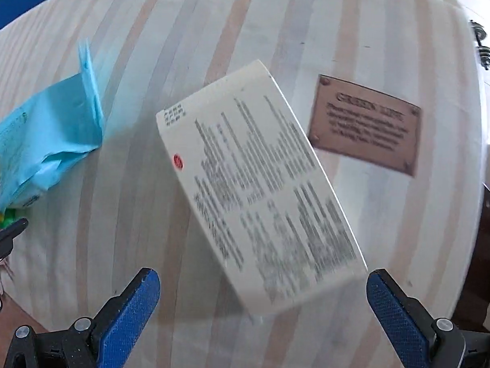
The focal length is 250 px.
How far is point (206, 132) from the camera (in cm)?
13.2
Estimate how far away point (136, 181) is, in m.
0.150
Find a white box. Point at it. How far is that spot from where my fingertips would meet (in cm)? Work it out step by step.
Where the fingertips would meet: pixel (264, 267), depth ~ 12.9 cm
White box: pixel (256, 184), depth ~ 13.0 cm
Ahead = object depth - fingertip depth = 13.0 - 12.9 = 0.1 cm
Right of the fingertips ~ -0.4 cm
Down from the fingertips ~ -4.4 cm
Total distance = sqrt(ahead**2 + right**2 + down**2) = sqrt(0.1**2 + (-0.4)**2 + (-4.4)**2) = 4.4 cm
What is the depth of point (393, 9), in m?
0.135
